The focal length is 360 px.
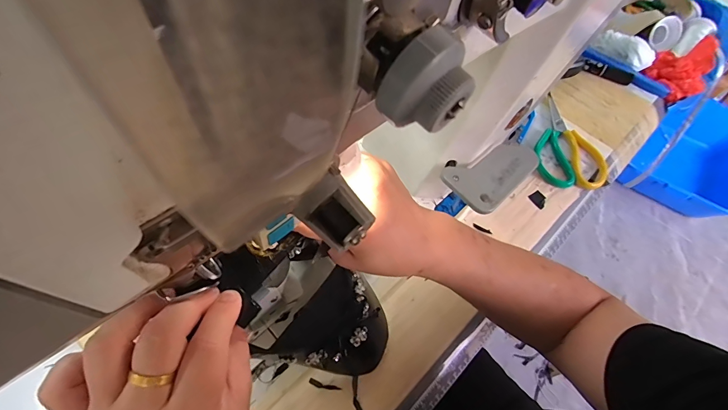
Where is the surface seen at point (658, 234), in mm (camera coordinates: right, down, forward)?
(1123, 112, 1368)

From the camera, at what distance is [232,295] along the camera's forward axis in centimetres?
22.0

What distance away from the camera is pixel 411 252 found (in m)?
0.25

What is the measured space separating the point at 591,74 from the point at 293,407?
2.303 feet

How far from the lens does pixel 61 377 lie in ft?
0.58

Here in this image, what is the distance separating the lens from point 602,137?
566 millimetres

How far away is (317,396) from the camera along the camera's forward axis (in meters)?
0.37

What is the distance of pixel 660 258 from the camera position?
1291 millimetres

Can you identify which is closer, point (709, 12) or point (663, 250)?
point (709, 12)

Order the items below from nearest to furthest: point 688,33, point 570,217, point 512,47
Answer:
point 512,47, point 570,217, point 688,33

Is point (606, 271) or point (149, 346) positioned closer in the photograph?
point (149, 346)

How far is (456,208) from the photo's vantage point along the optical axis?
480 mm

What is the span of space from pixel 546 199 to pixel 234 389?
1.485ft

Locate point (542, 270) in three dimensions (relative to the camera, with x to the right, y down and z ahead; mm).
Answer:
(156, 57, 314)

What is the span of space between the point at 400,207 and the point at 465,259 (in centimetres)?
7.0

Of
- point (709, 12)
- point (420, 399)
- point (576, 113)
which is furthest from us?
point (709, 12)

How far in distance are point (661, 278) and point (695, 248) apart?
24.0 cm

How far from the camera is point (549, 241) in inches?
19.01

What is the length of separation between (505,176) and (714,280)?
1.34 meters

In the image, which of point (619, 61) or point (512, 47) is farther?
point (619, 61)

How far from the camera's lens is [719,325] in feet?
3.56

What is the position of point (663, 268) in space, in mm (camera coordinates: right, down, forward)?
(1056, 223, 1264)

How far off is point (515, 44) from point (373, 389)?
34.1cm
